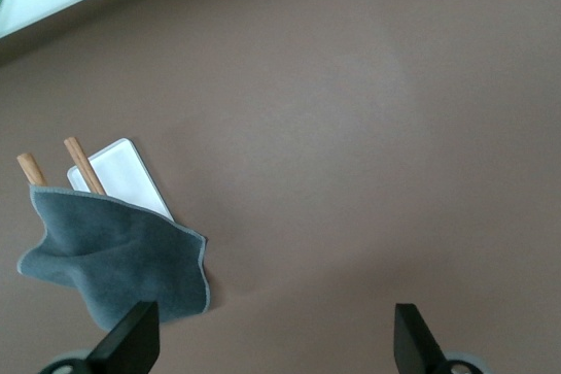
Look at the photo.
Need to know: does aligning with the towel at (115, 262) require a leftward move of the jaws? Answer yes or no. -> yes
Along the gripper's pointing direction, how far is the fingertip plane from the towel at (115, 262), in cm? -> 26.9
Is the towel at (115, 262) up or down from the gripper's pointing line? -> down
